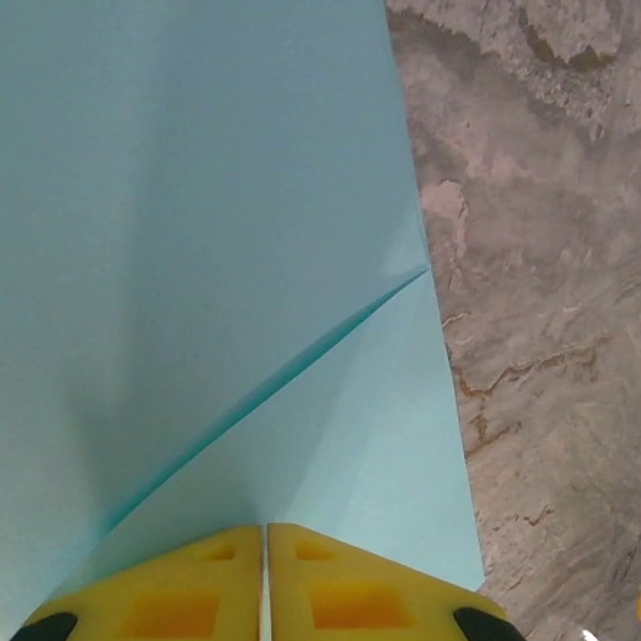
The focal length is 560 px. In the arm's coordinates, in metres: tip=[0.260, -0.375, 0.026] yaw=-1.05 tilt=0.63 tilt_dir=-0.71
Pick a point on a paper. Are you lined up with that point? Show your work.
Paper: at (83, 220)
Going straight down, the gripper lands at: (233, 529)
Error right in the image ≈ -0.024 m
Error up in the image ≈ 0.055 m
Image right, in the arm's axes = (cos(yaw), sin(yaw)) = (cos(-1.05), sin(-1.05)) = (0.498, -0.867)
Image up, in the arm's axes = (-sin(yaw), cos(yaw)) = (0.867, 0.498)
Move = error right × image right + error up × image up = -0.024 × (0.498, -0.867) + 0.055 × (0.867, 0.498) = (0.036, 0.048) m
Goal = tip + move = (0.260, -0.375) + (0.036, 0.048) = (0.296, -0.327) m
Distance to move = √(0.036² + 0.048²) = 0.060 m
Lined up (within 0.02 m)? 0.060 ≥ 0.02, so no
